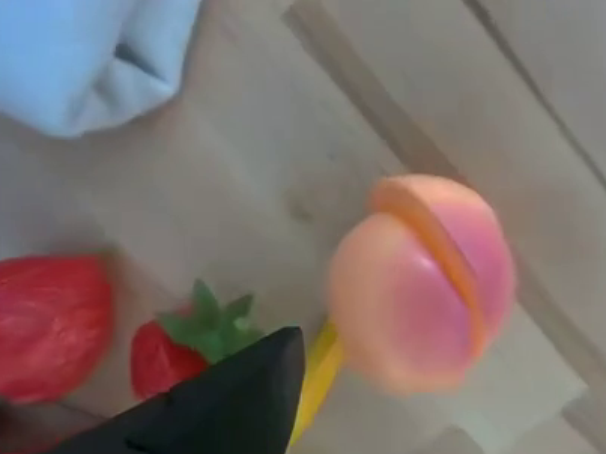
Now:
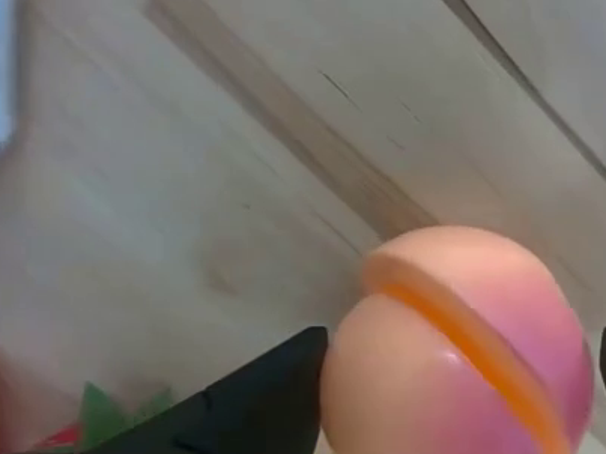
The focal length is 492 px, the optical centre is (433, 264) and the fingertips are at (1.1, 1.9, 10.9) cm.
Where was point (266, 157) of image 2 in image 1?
[348, 122]
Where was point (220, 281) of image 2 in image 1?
[298, 213]
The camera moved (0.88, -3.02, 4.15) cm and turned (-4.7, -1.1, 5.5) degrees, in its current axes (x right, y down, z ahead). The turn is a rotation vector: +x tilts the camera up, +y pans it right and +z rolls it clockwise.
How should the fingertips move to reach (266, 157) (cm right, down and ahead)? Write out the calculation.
In image 1: (348, 122)
Lens distortion: small
With the camera's turn undone = (348, 122) rotated by (4.7, 1.1, -5.5) degrees = (340, 86)
Parallax in x = 340 - 266 = 74 px
Pixels from centre = 340 - 433 = -93 px
Depth = (focal length * move right - pixels from centre * move ahead) / parallax = (492 * 0.88 - (-93) * 4.15) / 74 = (432.96 - (-385.95)) / 74 = 818.91 / 74 = 11.1 cm
Right of the camera = (x - centre x) * depth / focal length = (266 - 433) * 11.1 / 492 = -3.8 cm
Down from the camera = (y - centre y) * depth / focal length = (157 - 264) * 11.1 / 492 = -2.4 cm
From the fingertips = (right, down, depth) - fingertips = (-3.8, -2.4, 11.1) - (1.1, 1.9, 10.9) = (-4.9, -4.3, 0.2) cm
If I closed now, would that point be between the fingertips? no
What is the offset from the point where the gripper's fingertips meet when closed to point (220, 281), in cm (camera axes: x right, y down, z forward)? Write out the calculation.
In image 1: (298, 213)
Lens distortion: small
With the camera's turn undone = (298, 213) rotated by (4.7, 1.1, -5.5) degrees = (300, 185)
Parallax in y = 185 - 281 = -96 px
Pixels from centre = 185 - 264 = -79 px
Depth = (focal length * move down - pixels from centre * move ahead) / parallax = (492 * (-3.02) - (-79) * 4.15) / (-96) = (-1485.84 - (-327.85)) / (-96) = -1157.99 / (-96) = 12.1 cm
Right of the camera = (x - centre x) * depth / focal length = (220 - 433) * 12.1 / 492 = -5.2 cm
Down from the camera = (y - centre y) * depth / focal length = (281 - 264) * 12.1 / 492 = 0.4 cm
From the fingertips = (right, down, depth) - fingertips = (-5.2, 0.4, 12.1) - (1.1, 1.9, 10.9) = (-6.3, -1.5, 1.2) cm
If I closed now, would that point be between the fingertips? no
